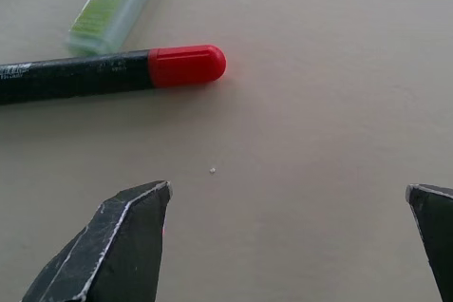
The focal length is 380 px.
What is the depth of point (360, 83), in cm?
18.0
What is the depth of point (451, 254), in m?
0.080
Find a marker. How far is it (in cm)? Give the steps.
Position in the image: (84, 75)
Edges: (91, 57), (95, 94)
Apparent size = √((95 - 91)² + (94 - 57)²) = 37 px
Actual size ≈ 1.8 cm
Distance = focal length · actual size / apparent size = 380 · 1.8 / 37 = 18.5 cm
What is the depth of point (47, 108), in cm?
18.7
